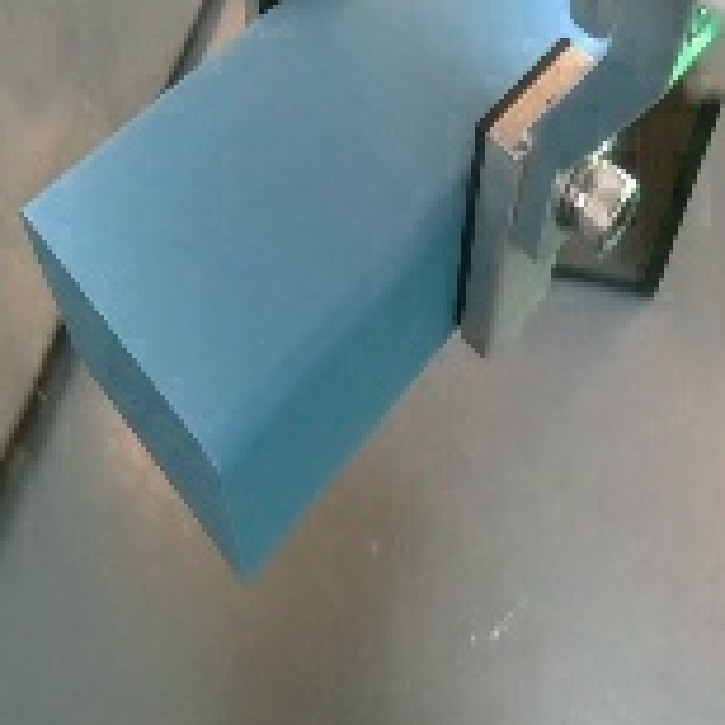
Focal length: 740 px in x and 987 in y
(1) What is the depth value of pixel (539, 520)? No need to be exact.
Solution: 10 inches from the camera.
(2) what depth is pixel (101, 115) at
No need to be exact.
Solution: Close to 12 inches.
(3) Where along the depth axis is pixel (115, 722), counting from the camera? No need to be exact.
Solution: It's about 9 inches away.
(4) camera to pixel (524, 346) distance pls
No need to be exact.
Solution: Approximately 11 inches.
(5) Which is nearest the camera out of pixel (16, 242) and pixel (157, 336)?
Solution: Pixel (157, 336), I think.
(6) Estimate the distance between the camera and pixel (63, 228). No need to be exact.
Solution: I'd say 5 inches.
